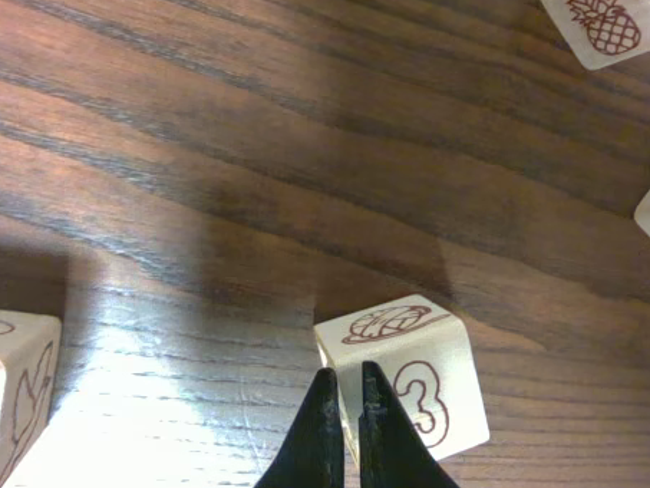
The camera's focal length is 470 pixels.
Would you say the spot at 65,68 or the spot at 606,89 is farther from the camera?
the spot at 606,89
Would you say the spot at 594,375 or the spot at 359,231 is farther from the camera?
the spot at 594,375
Would you say the spot at 68,228 or the spot at 398,427 is farther from the camera?
the spot at 68,228
camera to the spot at 406,233 distance pls
5.1 inches
What is the direct line distance between the spot at 398,427 and the spot at 606,89?
5.0 inches
I want to know how far the spot at 68,228 is from the spot at 65,68.
1.5 inches
